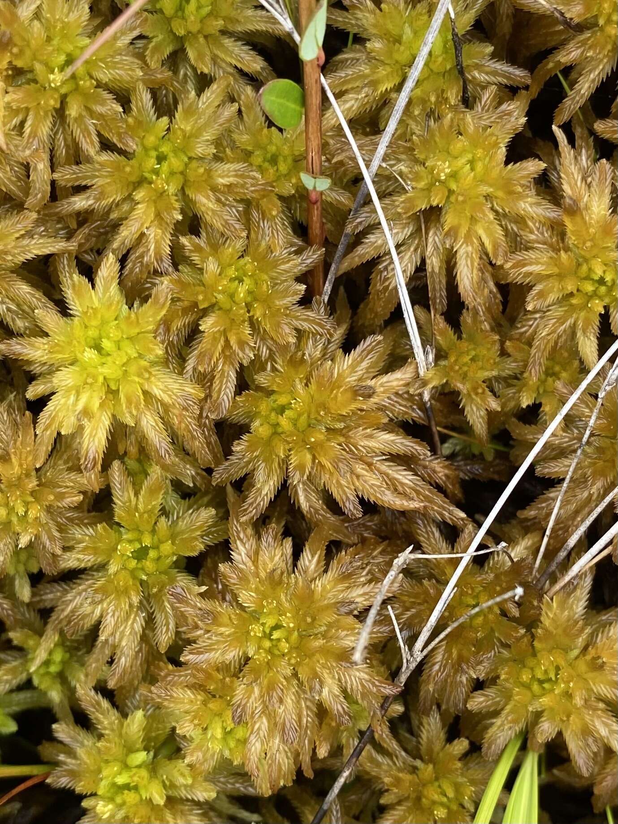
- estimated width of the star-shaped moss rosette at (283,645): 1.8 centimeters.
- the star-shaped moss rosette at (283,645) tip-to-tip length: 2.5 centimeters.
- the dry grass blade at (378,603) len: 1.2 centimeters.
